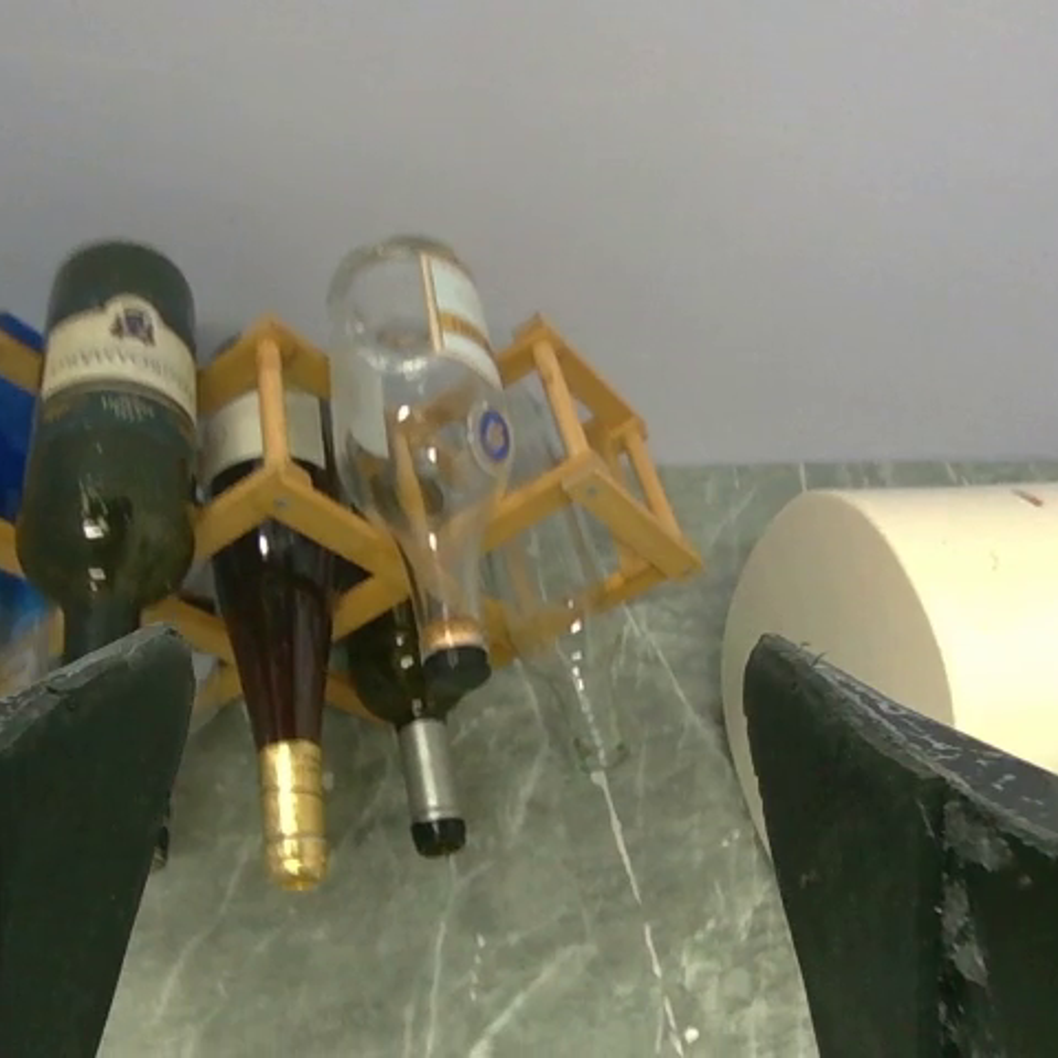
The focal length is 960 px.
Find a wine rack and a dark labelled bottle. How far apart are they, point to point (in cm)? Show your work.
Wine rack: at (600, 479), depth ~ 47.3 cm
Dark labelled bottle: at (393, 684), depth ~ 54.2 cm
Gap across the image ~ 15.8 cm
Depth gap = 54.2 - 47.3 = 6.9 cm
Straight-line distance = sqrt(gap across the image**2 + depth gap**2) = sqrt(15.8**2 + 6.9**2) = 17.2 cm
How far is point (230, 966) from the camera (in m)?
0.514
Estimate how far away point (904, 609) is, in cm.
45.2
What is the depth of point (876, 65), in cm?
60.1
